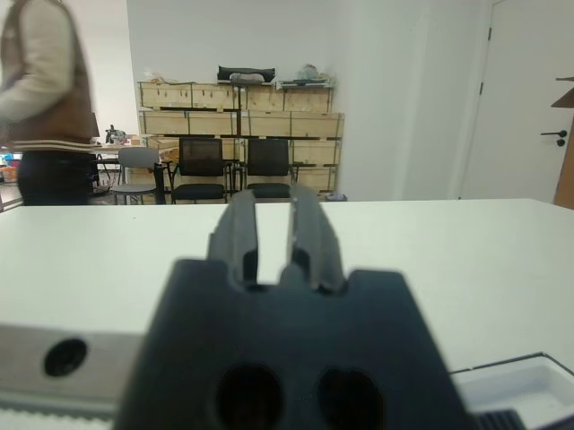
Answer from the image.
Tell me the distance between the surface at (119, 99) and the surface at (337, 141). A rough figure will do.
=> Roughly 10 feet.
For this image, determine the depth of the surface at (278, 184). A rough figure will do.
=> Roughly 9 feet.
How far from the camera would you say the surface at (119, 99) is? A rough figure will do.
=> Roughly 12 feet.
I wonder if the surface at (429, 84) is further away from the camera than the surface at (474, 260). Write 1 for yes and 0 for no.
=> 1
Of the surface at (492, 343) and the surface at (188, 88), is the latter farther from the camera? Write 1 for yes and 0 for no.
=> 1
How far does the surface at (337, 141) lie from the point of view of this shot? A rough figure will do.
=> Roughly 10 feet.
